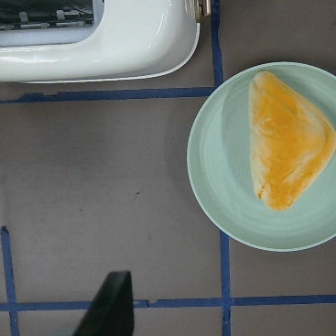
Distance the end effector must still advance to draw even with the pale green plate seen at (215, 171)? 11.7 inches
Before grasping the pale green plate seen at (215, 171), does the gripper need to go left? yes
